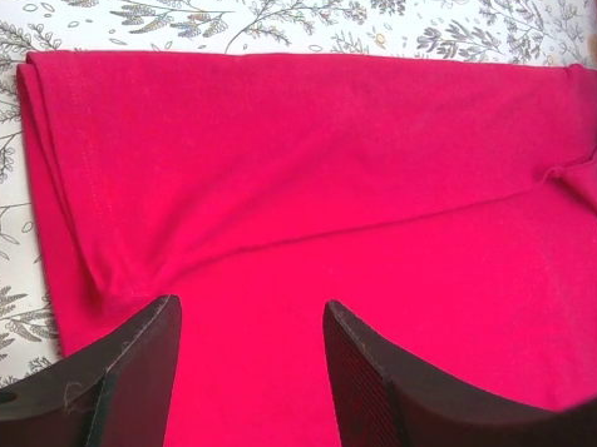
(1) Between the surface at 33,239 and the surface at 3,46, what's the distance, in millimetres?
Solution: approx. 97 millimetres
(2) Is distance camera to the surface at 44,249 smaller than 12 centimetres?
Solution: no
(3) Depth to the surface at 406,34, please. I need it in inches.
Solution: approx. 15.7 inches
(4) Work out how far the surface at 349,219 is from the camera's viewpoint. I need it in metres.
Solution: approx. 0.332 metres
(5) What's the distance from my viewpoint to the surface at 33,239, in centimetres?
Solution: approx. 22.8 centimetres
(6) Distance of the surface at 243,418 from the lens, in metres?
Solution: approx. 0.274 metres
